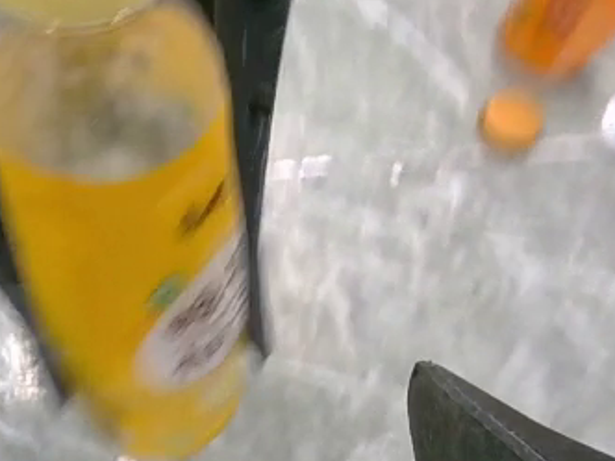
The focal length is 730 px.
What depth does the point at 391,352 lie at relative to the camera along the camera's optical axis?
43.0cm

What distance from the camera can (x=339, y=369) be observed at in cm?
42.2

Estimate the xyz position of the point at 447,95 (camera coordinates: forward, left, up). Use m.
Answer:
(0.500, -0.090, 0.088)

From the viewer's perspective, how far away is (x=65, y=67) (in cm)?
11.5

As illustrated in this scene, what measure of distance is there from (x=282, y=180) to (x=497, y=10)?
20.1 centimetres

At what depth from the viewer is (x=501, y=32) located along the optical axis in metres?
0.52

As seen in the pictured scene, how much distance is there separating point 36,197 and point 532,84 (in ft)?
1.44

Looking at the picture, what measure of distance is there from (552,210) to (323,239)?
0.15 m

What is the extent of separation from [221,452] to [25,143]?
304 millimetres

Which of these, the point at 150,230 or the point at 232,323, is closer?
the point at 150,230

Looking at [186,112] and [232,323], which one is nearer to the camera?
[186,112]

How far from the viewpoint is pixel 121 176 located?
0.420 ft

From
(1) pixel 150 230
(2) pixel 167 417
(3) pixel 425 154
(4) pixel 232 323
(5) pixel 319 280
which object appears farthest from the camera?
(3) pixel 425 154

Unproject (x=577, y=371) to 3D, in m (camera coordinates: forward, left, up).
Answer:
(0.443, -0.158, -0.084)

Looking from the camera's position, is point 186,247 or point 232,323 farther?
point 232,323

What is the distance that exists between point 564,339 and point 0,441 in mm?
333

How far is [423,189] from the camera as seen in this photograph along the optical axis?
18.58 inches

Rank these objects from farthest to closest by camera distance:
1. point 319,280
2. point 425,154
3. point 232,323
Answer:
point 425,154 > point 319,280 > point 232,323

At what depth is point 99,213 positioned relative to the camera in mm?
134

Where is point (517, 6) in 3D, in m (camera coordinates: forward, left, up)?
(0.491, -0.131, 0.141)

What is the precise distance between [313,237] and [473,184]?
0.360ft

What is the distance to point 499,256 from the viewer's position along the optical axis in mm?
463

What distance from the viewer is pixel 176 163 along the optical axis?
0.435ft
